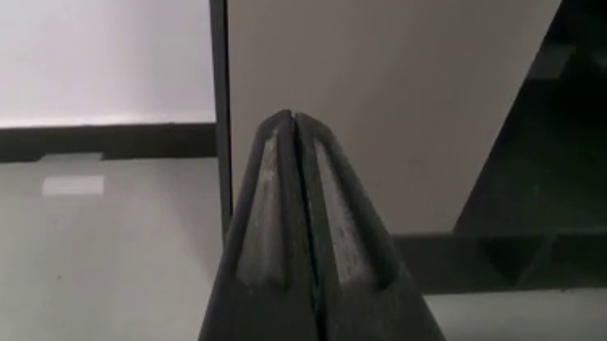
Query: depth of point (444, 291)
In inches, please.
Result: 21.9 inches
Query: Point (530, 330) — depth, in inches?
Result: 21.4 inches
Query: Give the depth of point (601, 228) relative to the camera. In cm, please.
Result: 48.9 centimetres
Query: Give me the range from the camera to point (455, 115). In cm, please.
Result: 35.8 centimetres
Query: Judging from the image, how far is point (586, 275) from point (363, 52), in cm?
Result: 42.0 centimetres
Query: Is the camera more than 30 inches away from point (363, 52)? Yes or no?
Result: no
